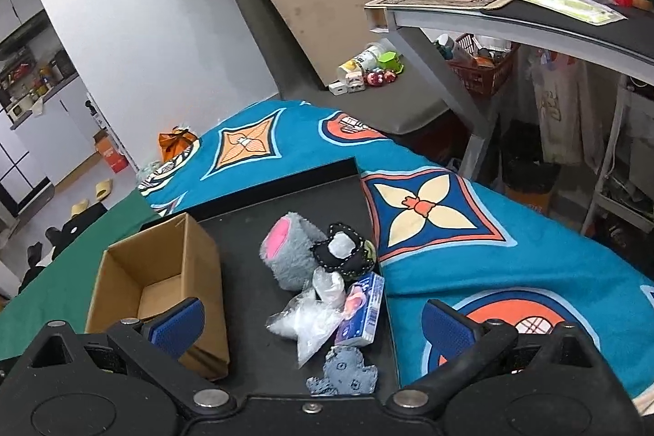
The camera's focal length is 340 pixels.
Prompt: Depth to the black tray @ 326,194, please.
Response: 0.513 meters

Prompt: Is the grey plush toy @ 285,254 or is the box @ 166,264 the farther one from the camera?
Response: The box

Prompt: need width of the grey plush toy @ 285,254
Response: 0.069 meters

